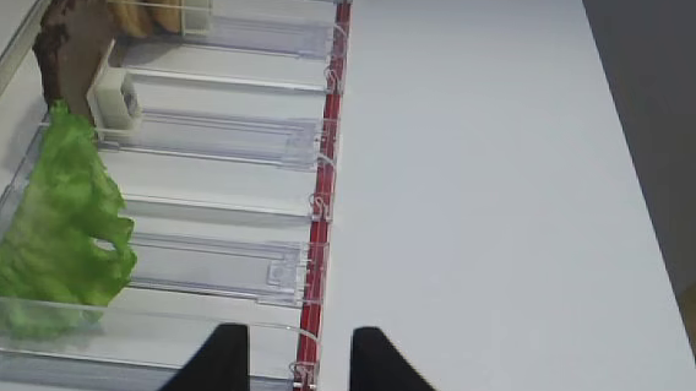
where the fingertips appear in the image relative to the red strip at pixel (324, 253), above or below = below
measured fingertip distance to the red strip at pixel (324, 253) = 22.3 centimetres
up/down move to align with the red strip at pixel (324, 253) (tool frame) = 7.0 centimetres down
